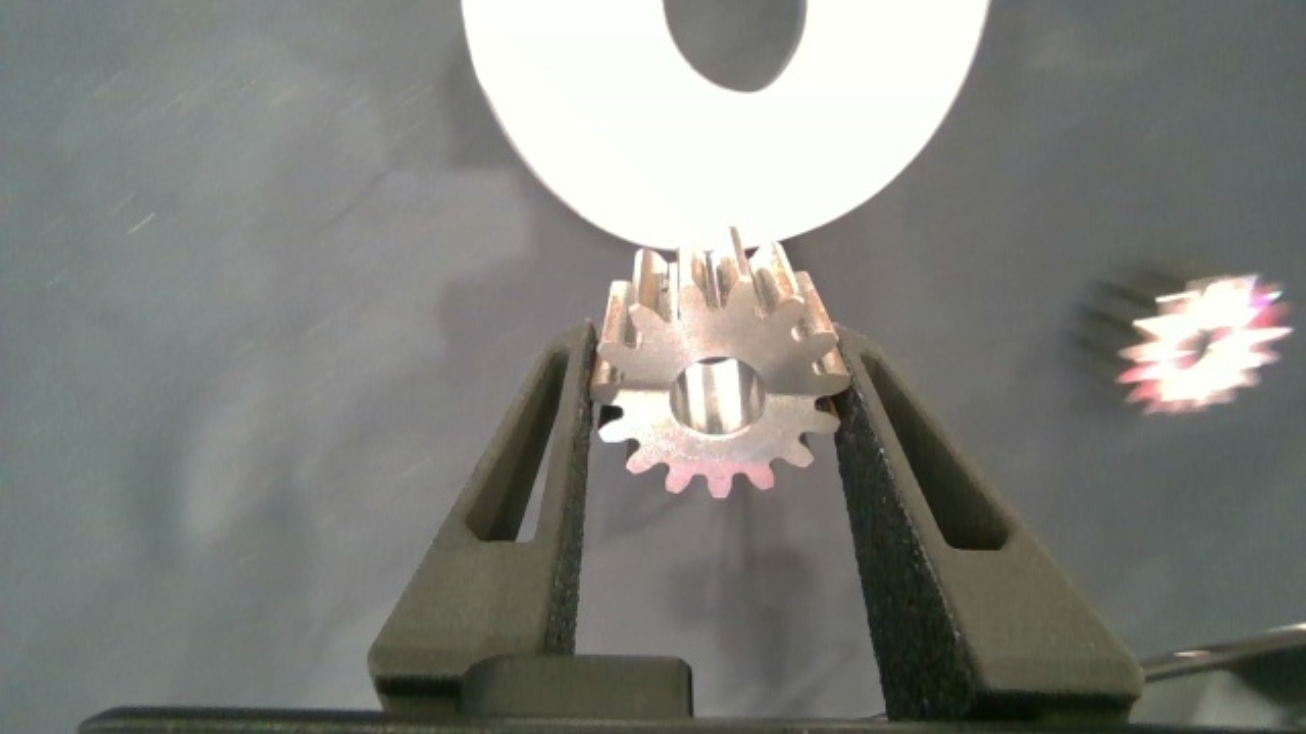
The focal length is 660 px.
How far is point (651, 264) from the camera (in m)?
0.113
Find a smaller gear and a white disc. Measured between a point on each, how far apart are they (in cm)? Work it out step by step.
Smaller gear: pixel (719, 388), depth ≈ 11.7 cm
White disc: pixel (611, 123), depth ≈ 18.9 cm
Difference across the image ≈ 7.7 cm
Depth difference = 18.9 - 11.7 = 7.2 cm
Total distance = √(difference across the image² + depth difference²) = √(7.7² + 7.2²) = 10.5 cm
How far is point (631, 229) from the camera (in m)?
0.200
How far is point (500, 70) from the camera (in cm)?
18.0
